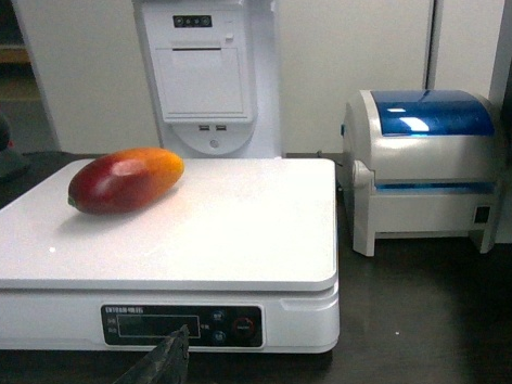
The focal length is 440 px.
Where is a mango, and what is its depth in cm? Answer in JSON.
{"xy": [125, 179], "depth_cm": 41.4}
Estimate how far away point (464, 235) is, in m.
0.565
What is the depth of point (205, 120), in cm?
60.4
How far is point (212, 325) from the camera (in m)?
0.354
